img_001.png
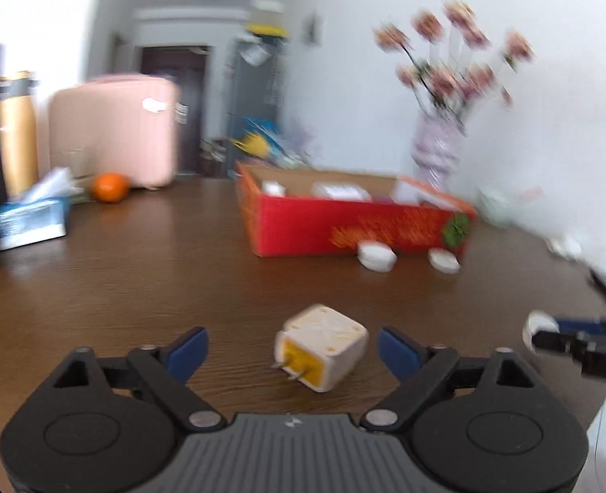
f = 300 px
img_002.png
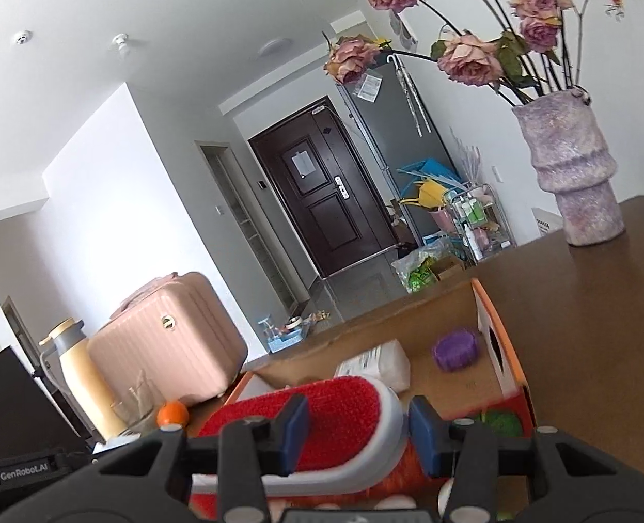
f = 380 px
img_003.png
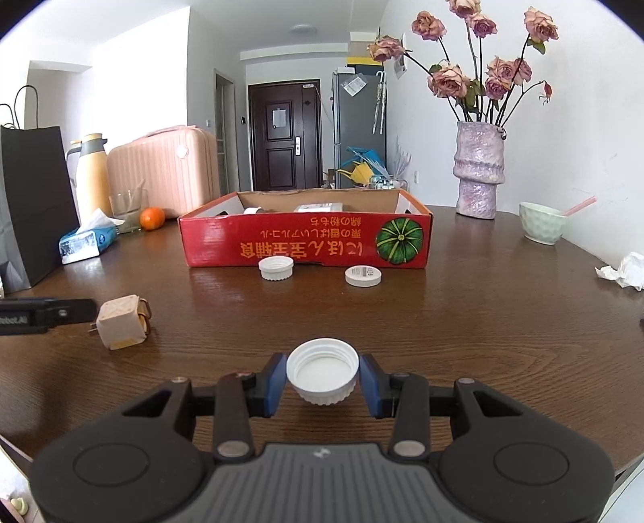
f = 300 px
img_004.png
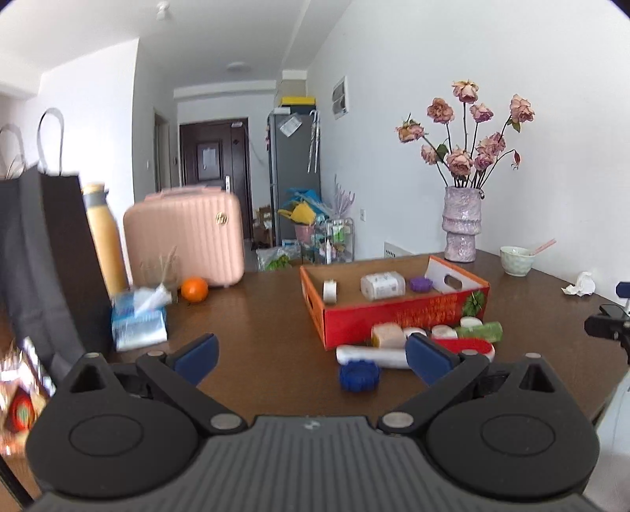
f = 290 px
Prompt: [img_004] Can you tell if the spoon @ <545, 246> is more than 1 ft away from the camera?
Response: Yes

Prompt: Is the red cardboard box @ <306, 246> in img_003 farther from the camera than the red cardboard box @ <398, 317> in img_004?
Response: No

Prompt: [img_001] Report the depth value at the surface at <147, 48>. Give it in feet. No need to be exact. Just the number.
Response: 11

